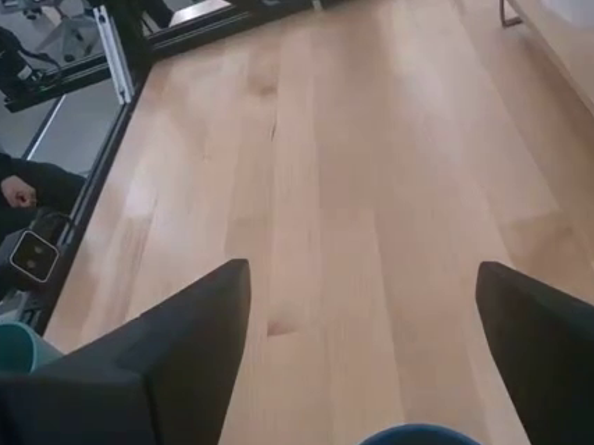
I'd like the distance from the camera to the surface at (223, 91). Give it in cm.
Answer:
roughly 61.9 centimeters
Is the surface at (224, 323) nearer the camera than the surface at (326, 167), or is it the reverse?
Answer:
the surface at (224, 323)
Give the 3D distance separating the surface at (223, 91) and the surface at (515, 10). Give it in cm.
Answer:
roughly 37.2 centimeters
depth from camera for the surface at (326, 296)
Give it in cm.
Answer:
roughly 35.3 centimeters
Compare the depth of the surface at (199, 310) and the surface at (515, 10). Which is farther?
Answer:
the surface at (515, 10)
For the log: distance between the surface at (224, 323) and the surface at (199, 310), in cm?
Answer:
roughly 1.0 centimeters
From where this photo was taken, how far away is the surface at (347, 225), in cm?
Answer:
roughly 39.0 centimeters
